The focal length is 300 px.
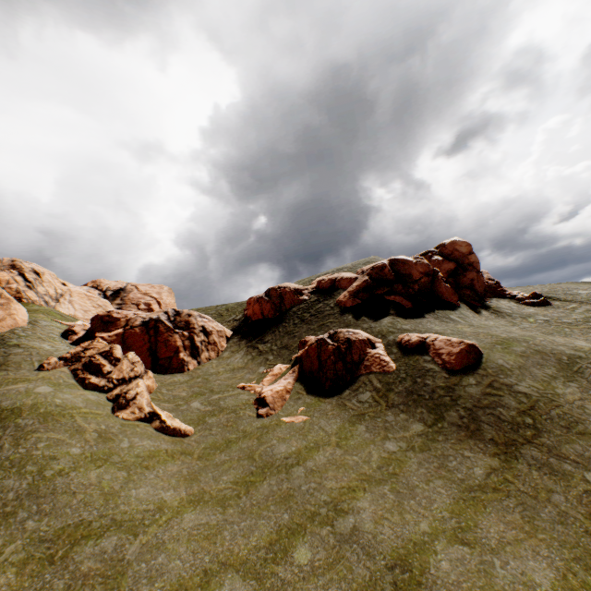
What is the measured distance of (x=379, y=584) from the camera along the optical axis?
8727 mm

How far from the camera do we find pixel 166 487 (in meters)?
12.5

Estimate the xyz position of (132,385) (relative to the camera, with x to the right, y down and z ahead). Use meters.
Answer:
(-10.37, 5.73, 18.80)

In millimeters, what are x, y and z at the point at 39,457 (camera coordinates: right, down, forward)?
(-10643, 6731, 12273)

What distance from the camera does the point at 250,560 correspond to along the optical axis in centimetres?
974

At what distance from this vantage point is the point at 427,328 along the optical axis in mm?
22984

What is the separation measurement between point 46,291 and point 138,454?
1745 inches

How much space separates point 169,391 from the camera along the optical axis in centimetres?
2159

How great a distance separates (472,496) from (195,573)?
405 inches

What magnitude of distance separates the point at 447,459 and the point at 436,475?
1.10 meters

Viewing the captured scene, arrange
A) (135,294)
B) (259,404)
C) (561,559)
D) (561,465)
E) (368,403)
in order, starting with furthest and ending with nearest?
1. (135,294)
2. (259,404)
3. (368,403)
4. (561,465)
5. (561,559)

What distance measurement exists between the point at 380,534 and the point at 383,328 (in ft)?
49.1

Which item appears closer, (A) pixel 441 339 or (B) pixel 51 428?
(B) pixel 51 428

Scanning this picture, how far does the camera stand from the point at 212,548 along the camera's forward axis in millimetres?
10109

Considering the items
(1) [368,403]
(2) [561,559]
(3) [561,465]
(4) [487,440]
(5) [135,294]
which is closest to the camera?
(2) [561,559]

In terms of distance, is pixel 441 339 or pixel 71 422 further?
pixel 441 339

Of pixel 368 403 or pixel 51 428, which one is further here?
pixel 368 403

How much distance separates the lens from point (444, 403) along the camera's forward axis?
52.6 feet

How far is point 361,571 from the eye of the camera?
29.9ft

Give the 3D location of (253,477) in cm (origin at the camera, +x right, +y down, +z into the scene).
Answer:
(-189, 819, 1327)

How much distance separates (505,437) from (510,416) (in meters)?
1.40

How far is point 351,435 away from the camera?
15625 mm

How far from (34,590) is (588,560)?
16.4 meters
